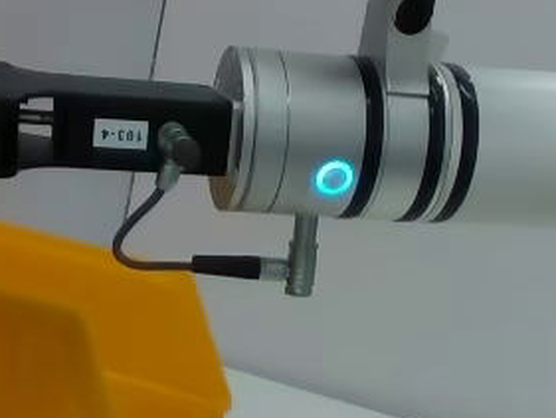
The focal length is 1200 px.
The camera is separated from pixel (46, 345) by 0.471 m.
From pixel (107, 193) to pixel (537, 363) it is 0.335 m.
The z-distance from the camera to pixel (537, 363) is 0.845 m.
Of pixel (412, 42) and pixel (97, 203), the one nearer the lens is pixel (412, 42).
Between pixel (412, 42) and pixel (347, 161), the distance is 0.046 m.
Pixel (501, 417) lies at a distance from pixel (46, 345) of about 0.467 m.
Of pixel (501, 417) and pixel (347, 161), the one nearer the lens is pixel (347, 161).
